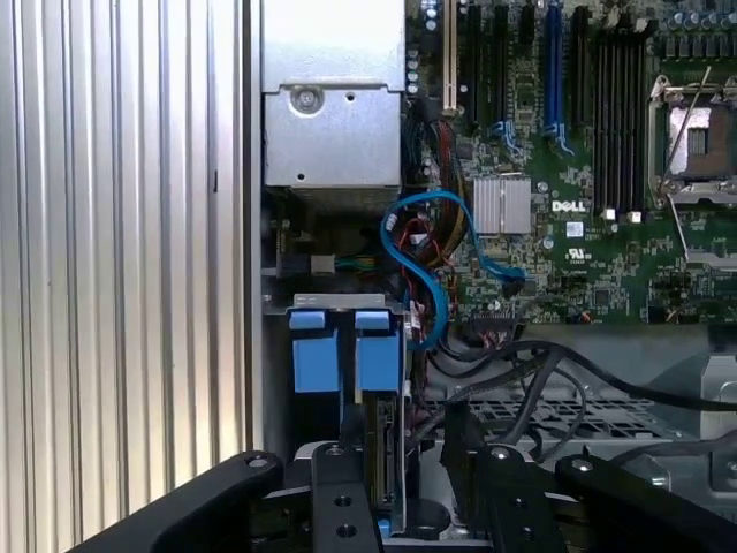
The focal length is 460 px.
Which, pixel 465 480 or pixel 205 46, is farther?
pixel 205 46

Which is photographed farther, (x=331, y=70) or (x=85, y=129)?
(x=85, y=129)

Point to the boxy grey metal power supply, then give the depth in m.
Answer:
(335, 128), 0.209 m

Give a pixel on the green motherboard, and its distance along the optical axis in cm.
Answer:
(599, 255), 35.6 cm

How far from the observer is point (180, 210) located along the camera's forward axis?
1.205ft

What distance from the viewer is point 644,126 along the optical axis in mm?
349

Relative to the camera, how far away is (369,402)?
8.95 inches

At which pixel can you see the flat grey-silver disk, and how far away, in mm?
(382, 455), 229 mm

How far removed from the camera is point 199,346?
370mm

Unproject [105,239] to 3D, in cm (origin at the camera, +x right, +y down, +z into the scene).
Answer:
(-21.1, -3.5, 36.5)

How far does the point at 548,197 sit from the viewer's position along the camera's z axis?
0.353m

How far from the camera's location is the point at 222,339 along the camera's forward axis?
0.370 m

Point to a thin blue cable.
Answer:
(435, 297)

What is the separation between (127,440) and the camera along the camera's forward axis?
369mm

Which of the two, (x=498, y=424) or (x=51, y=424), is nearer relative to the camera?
(x=498, y=424)

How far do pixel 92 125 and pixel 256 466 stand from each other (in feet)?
1.196

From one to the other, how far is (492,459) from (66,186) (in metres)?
0.392

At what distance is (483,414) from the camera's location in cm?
33.5

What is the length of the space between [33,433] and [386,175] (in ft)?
1.204

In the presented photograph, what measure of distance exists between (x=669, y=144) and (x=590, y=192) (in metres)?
0.073

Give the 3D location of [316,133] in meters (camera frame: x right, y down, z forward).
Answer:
(-0.024, -0.069, 0.209)
